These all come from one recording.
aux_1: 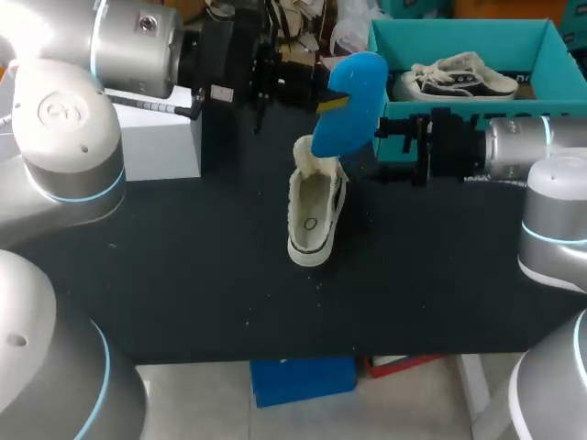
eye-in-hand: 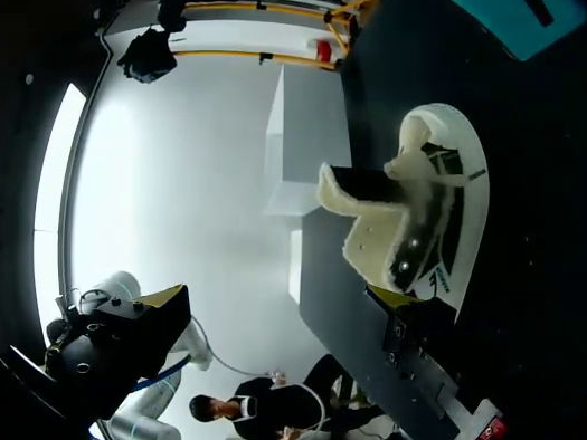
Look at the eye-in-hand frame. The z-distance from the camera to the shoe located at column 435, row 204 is 6.4 inches.
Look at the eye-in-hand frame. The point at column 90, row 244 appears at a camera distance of 55.4 inches.
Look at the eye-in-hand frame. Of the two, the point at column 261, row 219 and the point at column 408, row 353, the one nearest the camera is the point at column 408, row 353.
